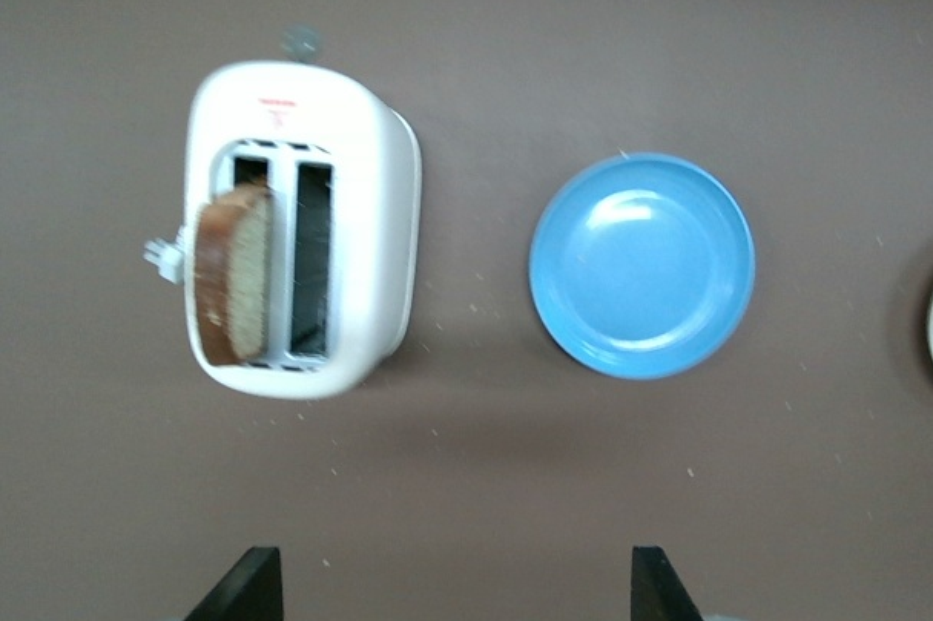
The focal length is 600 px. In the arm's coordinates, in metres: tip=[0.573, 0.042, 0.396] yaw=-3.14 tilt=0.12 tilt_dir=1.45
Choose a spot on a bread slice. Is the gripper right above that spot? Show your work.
Bread slice: pixel (237, 220)
Spot straight below the gripper: (491, 311)
Offset right in the image ~ -0.136 m
Offset up in the image ~ 0.091 m
Image right, in the arm's axes = (cos(yaw), sin(yaw)) = (cos(-3.14), sin(-3.14)) = (-1.000, -0.002)
Image up, in the arm's axes = (-sin(yaw), cos(yaw)) = (0.002, -1.000)
Move = offset right * image right + offset up * image up = -0.136 * (-1.000, -0.002) + 0.091 * (0.002, -1.000) = (0.136, -0.091) m
New position = tip + move = (0.573, 0.042) + (0.136, -0.091) = (0.709, -0.049) m
Length of the move = sqrt(0.136**2 + (-0.091)**2) = 0.164 m
Lined up (within 0.02 m)? 0.164 >= 0.02, so no
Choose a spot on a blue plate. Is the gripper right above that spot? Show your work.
Blue plate: pixel (642, 247)
Spot straight below the gripper: (491, 311)
Offset right in the image ~ 0.138 m
Offset up in the image ~ 0.058 m
Image right, in the arm's axes = (cos(yaw), sin(yaw)) = (cos(-3.14), sin(-3.14)) = (-1.000, -0.002)
Image up, in the arm's axes = (-sin(yaw), cos(yaw)) = (0.002, -1.000)
Move = offset right * image right + offset up * image up = 0.138 * (-1.000, -0.002) + 0.058 * (0.002, -1.000) = (-0.138, -0.058) m
New position = tip + move = (0.573, 0.042) + (-0.138, -0.058) = (0.435, -0.016) m
Length of the move = sqrt((-0.138)**2 + (-0.058)**2) = 0.150 m
Lined up (within 0.02 m)? 0.150 >= 0.02, so no
